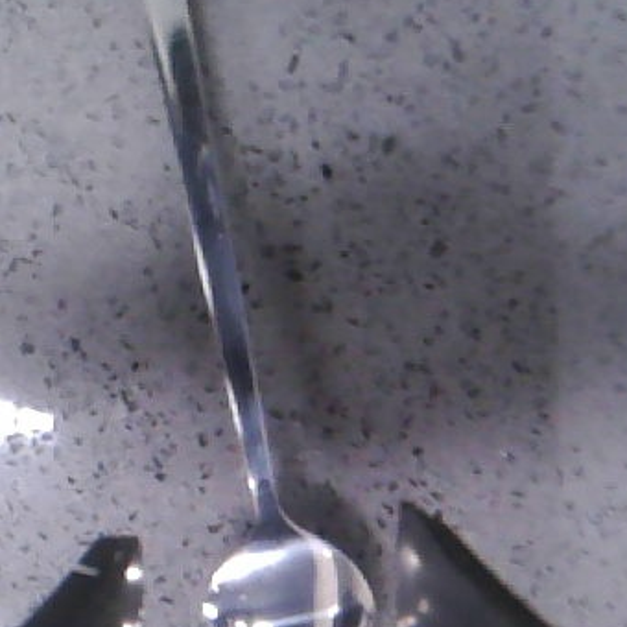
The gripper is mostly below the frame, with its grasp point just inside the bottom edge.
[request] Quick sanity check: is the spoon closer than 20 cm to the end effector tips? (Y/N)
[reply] Y
